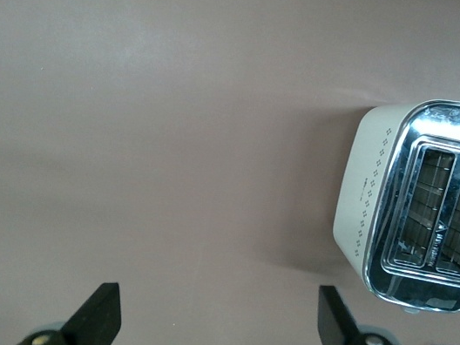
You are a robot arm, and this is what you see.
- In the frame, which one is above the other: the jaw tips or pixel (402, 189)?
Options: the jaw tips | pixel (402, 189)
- pixel (402, 189)
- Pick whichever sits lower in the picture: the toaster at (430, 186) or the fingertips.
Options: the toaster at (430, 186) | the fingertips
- the fingertips
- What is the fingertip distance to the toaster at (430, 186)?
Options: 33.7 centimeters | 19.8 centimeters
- 33.7 centimeters
